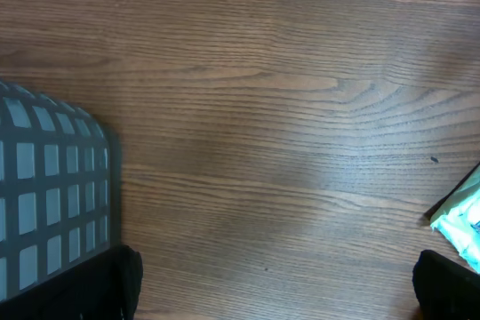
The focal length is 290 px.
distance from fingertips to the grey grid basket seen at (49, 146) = 20.8 cm.
